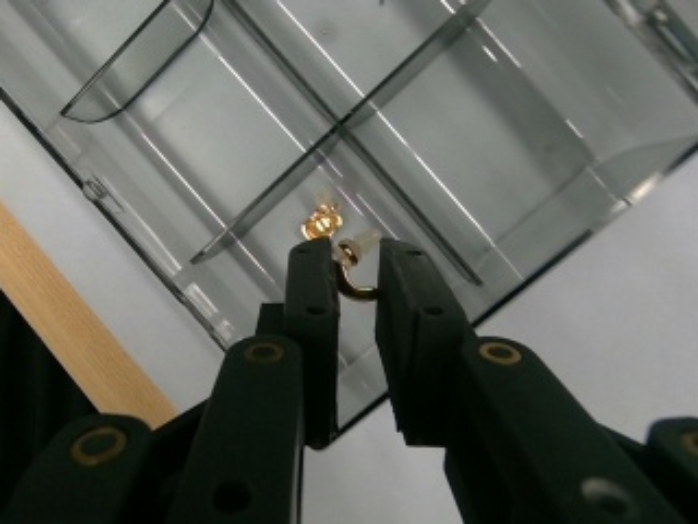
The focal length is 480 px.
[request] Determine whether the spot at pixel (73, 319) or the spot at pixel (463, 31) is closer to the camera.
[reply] the spot at pixel (463, 31)
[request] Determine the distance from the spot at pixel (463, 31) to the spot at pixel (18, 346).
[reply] about 9.2 inches
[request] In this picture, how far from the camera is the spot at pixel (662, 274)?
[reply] about 6.2 inches
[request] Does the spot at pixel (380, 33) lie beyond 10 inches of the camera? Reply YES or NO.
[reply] NO
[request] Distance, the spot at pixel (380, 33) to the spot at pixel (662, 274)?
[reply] about 4.6 inches
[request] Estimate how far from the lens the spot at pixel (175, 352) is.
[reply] about 6.4 inches
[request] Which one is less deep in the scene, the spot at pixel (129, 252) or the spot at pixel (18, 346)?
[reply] the spot at pixel (129, 252)
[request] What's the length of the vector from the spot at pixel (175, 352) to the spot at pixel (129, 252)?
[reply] about 1.5 inches
